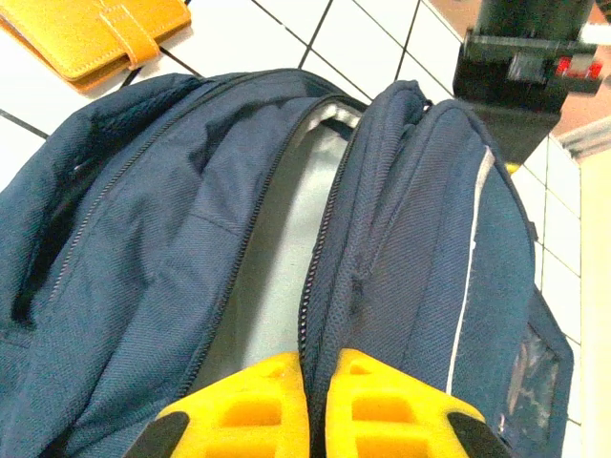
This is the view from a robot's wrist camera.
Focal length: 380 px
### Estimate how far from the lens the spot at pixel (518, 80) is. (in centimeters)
Approx. 20.3 cm.

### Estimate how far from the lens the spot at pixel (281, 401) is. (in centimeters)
Approx. 6.8 cm.

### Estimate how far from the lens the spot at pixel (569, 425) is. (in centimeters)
Approx. 44.6 cm.

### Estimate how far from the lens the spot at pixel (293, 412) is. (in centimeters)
Approx. 6.3 cm.

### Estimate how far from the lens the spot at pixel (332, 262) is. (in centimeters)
Approx. 9.3 cm.

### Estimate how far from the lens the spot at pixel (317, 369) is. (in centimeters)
Approx. 7.7 cm.

